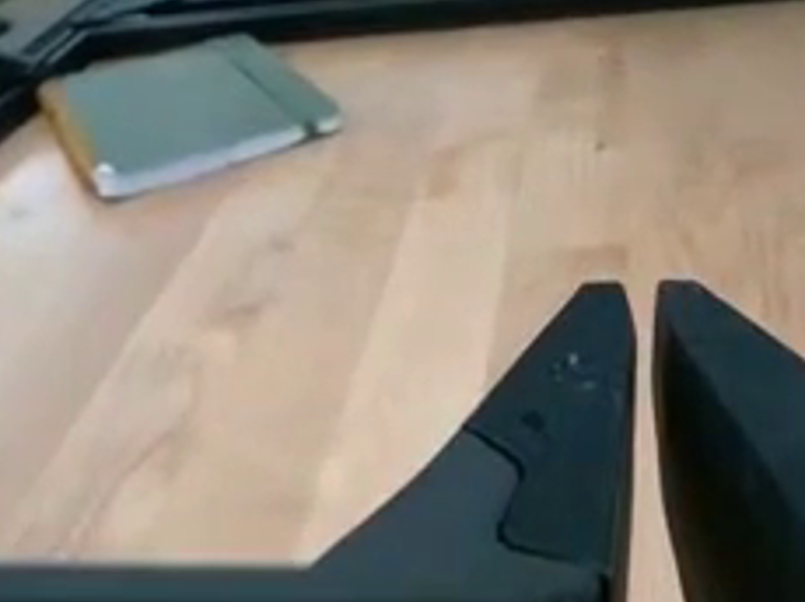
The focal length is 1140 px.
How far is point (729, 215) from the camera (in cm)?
46.2
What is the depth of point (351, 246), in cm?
47.9
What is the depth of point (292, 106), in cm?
60.8
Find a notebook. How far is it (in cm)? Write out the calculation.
Pixel: (169, 117)
Opposite edges: (64, 147), (297, 73)
Size in pixels = sqrt((297 - 64)^2 + (147 - 73)^2) = 244 px
Actual size: about 13.2 cm
Depth = focal length * actual size / size in pixels = 1140 * 13.2 / 244 = 61.7 cm
